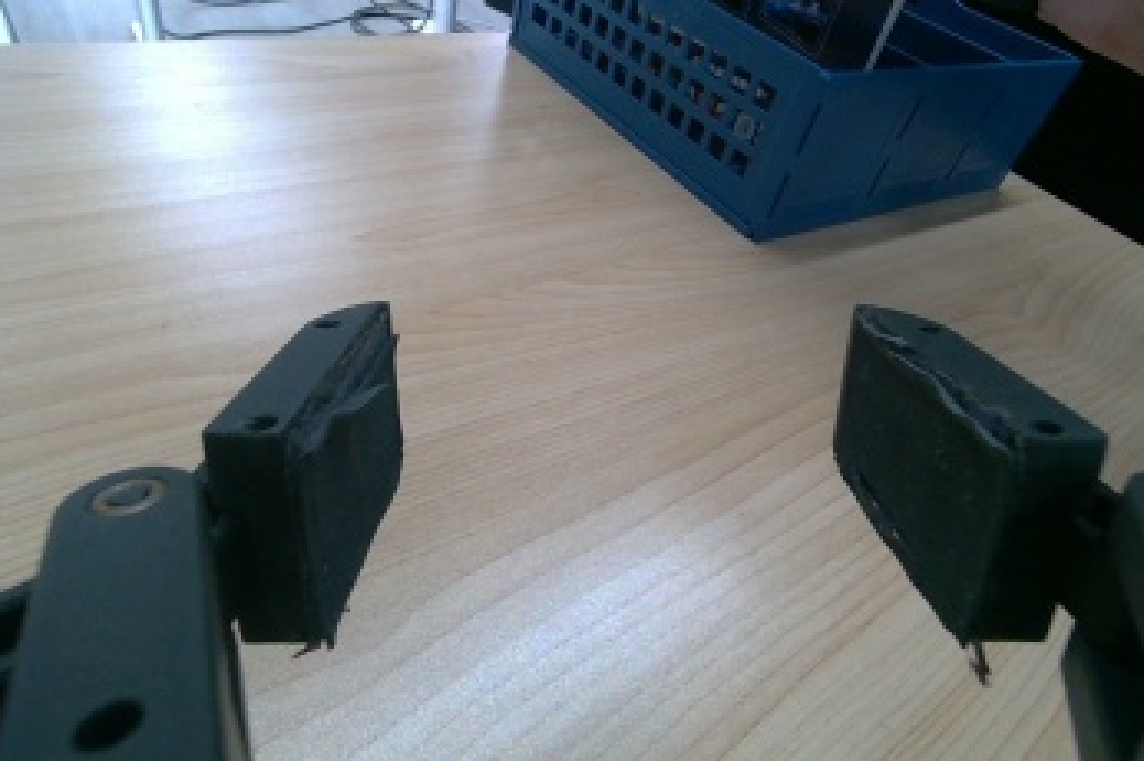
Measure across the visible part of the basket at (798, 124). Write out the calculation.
Physical size ≈ 28.6 cm
Edge pixels: (590, 104), (1053, 104)
Size in pixels = 1053 - 590 = 463 px
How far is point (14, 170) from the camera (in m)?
0.287
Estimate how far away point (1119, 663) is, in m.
0.067
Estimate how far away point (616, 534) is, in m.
0.219
